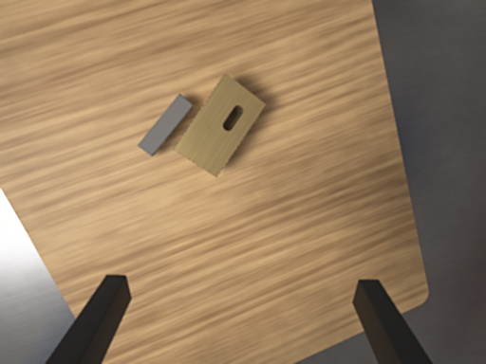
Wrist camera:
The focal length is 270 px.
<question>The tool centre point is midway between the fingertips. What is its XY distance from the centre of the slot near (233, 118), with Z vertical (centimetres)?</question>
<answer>7.9</answer>
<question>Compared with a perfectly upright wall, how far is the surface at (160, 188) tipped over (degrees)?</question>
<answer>90</answer>
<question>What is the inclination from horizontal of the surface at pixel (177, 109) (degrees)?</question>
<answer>0</answer>
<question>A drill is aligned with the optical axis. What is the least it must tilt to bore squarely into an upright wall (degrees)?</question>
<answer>75</answer>
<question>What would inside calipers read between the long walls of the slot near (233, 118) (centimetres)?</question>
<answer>0.9</answer>
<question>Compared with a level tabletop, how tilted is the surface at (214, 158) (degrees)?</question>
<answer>0</answer>
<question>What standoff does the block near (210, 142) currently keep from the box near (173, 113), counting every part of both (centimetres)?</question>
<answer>0.7</answer>
